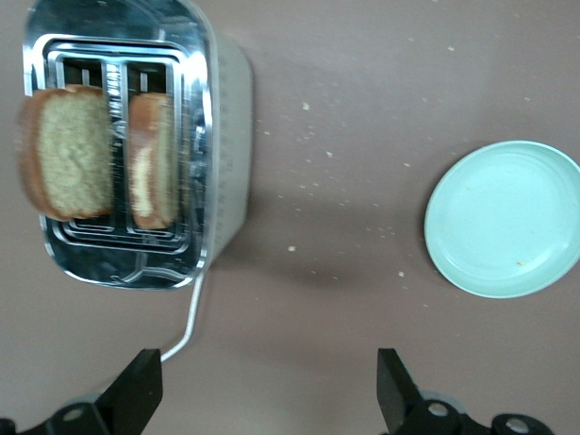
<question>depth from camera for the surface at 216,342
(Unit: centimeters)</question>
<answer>Approx. 54.1 cm</answer>
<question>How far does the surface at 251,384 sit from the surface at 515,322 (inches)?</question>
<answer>Approx. 15.3 in</answer>
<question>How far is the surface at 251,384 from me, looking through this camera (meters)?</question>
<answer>Approx. 0.554 m</answer>
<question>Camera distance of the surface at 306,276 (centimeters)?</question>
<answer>Approx. 50.4 cm</answer>
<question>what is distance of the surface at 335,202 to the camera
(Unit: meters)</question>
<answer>Approx. 0.476 m</answer>
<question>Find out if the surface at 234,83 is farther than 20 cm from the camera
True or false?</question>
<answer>True</answer>
